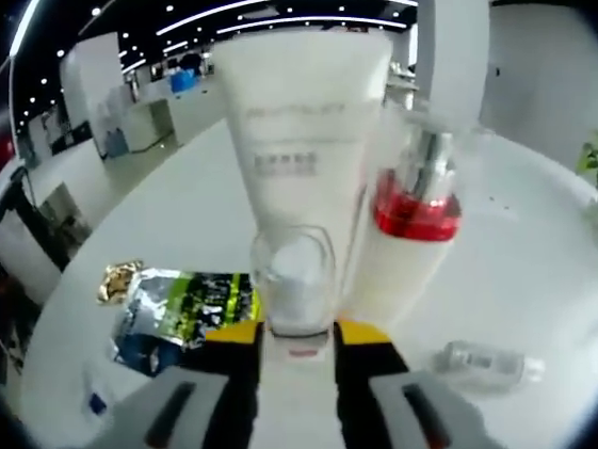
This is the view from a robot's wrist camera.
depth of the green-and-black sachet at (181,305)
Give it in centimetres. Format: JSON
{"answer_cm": 18.3}

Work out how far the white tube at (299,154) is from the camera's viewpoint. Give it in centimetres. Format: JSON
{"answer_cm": 7.2}

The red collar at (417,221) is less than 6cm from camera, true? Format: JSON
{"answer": false}

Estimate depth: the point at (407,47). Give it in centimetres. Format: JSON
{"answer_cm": 366.6}

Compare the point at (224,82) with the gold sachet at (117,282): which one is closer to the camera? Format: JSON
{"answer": "point at (224,82)"}

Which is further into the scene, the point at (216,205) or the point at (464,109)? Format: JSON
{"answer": "point at (464,109)"}

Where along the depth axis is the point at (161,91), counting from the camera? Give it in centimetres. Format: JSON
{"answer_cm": 231.8}

